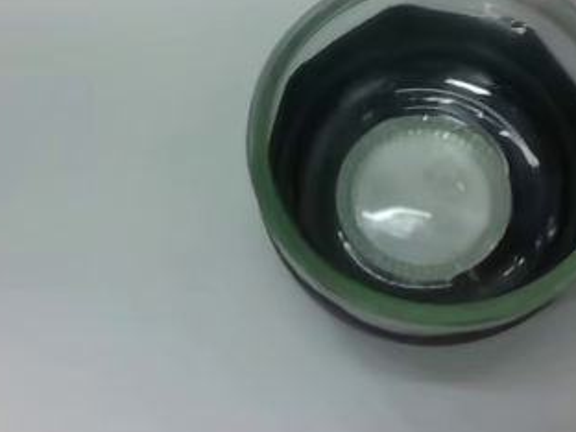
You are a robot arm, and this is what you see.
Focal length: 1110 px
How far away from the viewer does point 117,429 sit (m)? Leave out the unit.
0.258
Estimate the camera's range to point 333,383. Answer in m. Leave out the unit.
0.257
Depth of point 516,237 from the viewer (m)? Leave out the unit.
0.259
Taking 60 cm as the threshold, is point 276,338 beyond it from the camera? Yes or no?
no
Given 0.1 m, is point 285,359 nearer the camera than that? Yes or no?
no
